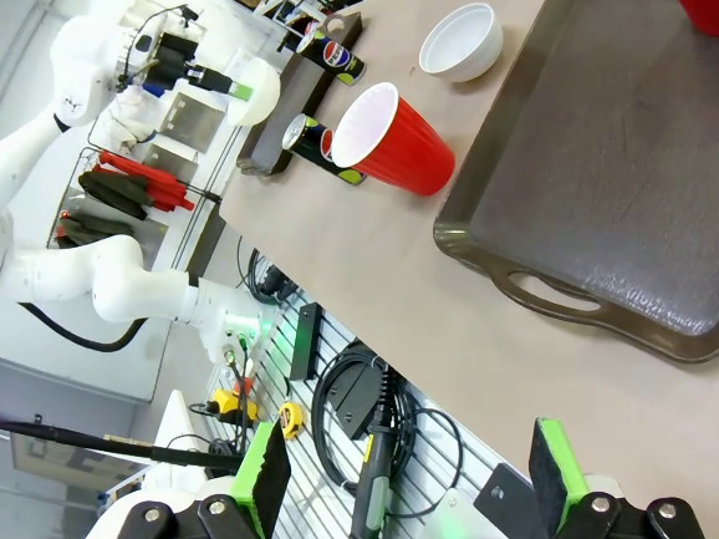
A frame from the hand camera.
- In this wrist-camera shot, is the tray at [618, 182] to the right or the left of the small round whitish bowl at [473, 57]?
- right
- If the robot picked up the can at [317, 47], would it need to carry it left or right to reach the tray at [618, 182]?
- right
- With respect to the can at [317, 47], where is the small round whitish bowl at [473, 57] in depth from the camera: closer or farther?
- closer
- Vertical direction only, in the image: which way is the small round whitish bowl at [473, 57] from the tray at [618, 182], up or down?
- up
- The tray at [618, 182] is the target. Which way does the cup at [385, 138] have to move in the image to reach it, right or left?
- right
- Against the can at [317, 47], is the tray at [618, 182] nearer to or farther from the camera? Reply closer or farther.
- closer
